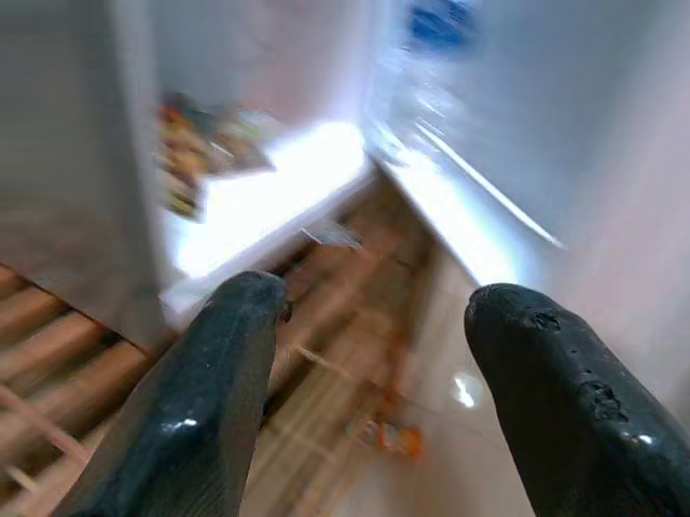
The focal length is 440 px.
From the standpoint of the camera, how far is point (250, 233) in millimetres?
374

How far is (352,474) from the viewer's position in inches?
33.82

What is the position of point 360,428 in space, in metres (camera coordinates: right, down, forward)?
(0.031, 0.326, 0.819)

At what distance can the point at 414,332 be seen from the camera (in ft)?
2.759

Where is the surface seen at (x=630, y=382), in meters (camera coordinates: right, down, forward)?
(0.041, 0.018, 0.062)

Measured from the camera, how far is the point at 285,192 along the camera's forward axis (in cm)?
43.7

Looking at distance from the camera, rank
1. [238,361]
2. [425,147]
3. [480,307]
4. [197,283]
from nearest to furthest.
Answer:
[238,361], [480,307], [197,283], [425,147]

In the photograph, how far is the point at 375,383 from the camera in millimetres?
809

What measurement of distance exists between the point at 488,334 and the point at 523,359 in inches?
0.54

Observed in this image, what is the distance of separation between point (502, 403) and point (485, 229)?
0.314 meters

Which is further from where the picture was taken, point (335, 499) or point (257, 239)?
point (335, 499)

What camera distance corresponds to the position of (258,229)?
38.0 cm

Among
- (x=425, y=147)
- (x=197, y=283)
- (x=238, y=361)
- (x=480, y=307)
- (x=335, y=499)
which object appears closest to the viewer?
(x=238, y=361)

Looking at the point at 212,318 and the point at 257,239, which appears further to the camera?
the point at 257,239

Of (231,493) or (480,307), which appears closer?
(231,493)

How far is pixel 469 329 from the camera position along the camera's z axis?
99 millimetres

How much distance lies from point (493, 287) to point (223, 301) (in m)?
0.055

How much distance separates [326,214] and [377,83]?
0.516 ft

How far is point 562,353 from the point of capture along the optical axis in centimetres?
6.8

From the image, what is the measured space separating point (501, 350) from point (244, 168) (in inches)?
15.85

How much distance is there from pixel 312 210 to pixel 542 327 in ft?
1.233

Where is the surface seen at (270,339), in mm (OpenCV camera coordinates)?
(-15, 18, 90)

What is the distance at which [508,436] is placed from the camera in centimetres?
8.4
